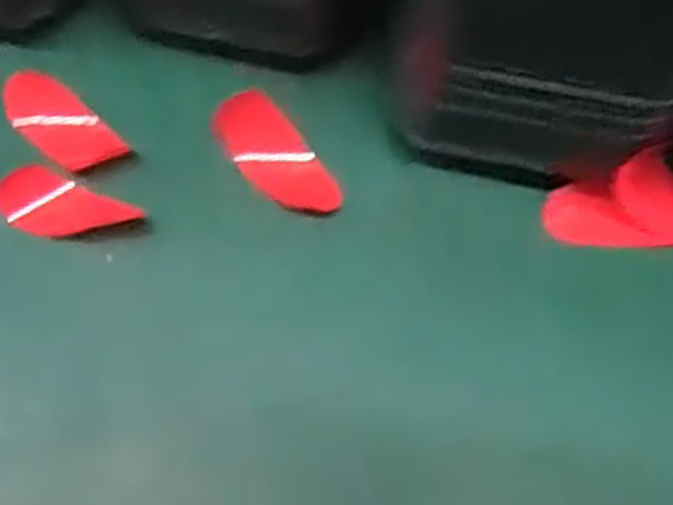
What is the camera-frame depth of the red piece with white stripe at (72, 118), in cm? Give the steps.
Edge pixels: (9, 75), (108, 163)
True span across the line of sight ≈ 3.7 cm
Span in pixels = √((108 - 9)² + (163 - 75)²) = 132 px
Focal length ≈ 940 px
Depth = focal length × true span / span in pixels = 940 × 3.7 / 132 = 26.3 cm
